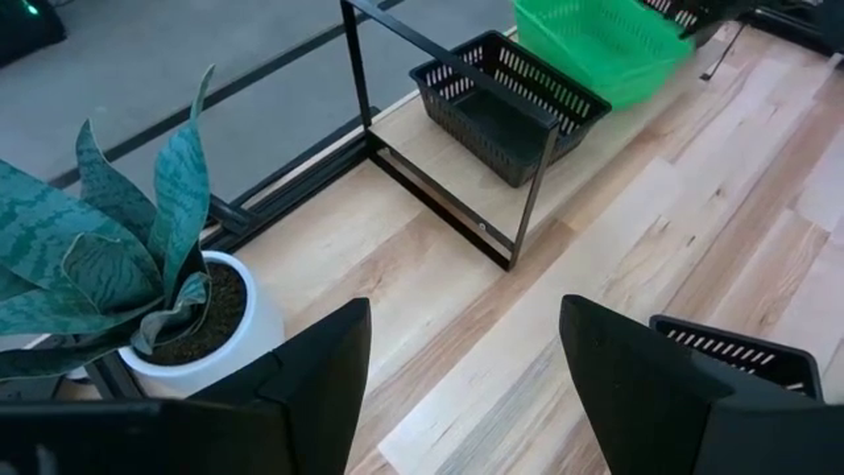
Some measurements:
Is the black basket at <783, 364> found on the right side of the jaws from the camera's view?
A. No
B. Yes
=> B
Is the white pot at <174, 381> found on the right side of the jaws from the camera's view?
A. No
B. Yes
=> A
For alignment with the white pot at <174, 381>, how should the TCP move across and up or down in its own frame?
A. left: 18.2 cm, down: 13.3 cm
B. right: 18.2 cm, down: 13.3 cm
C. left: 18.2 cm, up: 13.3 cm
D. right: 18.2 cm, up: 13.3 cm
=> A
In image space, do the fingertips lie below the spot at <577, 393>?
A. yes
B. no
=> B
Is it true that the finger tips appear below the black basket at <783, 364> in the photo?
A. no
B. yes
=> A
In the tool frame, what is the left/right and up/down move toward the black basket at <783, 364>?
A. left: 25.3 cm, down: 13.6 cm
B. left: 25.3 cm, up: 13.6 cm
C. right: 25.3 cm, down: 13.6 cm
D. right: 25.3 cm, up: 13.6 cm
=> C
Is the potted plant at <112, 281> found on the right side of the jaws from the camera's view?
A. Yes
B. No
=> B
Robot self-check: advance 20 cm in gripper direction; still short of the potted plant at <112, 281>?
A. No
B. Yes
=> A
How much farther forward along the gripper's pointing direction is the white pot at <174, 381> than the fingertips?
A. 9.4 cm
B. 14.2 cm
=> B
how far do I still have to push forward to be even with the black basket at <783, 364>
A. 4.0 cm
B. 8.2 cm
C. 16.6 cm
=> C
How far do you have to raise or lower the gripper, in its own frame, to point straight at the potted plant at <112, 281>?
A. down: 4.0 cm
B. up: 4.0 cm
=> A
